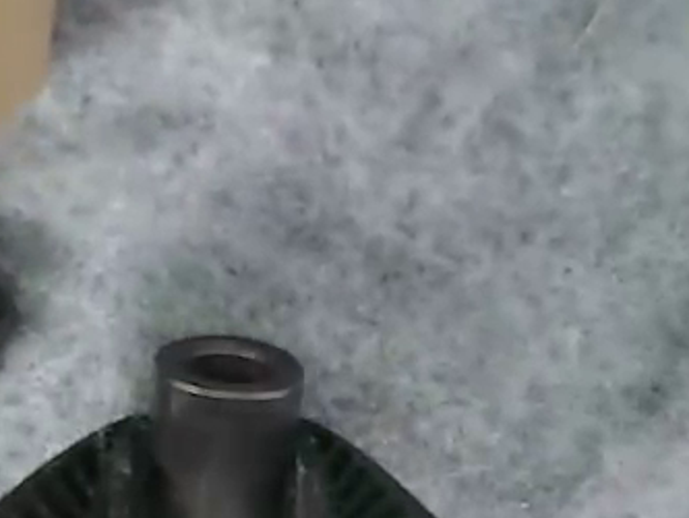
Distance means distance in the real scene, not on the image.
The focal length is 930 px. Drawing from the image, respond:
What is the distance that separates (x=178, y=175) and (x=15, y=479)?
4.7 centimetres

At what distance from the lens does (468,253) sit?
0.390 ft

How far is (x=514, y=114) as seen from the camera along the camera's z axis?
0.377 ft

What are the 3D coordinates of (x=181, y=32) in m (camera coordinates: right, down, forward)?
(-0.019, -0.027, 0.110)

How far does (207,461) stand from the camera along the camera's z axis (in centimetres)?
10.7

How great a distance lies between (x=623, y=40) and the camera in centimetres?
11.4

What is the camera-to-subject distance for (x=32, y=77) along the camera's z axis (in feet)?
0.28

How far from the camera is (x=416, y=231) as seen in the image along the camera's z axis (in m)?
0.12

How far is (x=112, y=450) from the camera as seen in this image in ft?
0.36

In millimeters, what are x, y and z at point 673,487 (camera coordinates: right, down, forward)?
(44, 31, 129)

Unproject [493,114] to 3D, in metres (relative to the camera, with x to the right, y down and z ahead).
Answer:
(0.018, -0.017, 0.115)

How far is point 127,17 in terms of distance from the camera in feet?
0.36

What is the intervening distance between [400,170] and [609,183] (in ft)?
0.08

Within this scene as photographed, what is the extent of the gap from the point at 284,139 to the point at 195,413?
3.5cm

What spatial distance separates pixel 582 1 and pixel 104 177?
0.197ft

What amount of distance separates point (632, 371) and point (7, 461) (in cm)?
8.3

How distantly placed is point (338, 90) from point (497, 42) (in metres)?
0.02

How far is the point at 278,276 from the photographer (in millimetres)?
118
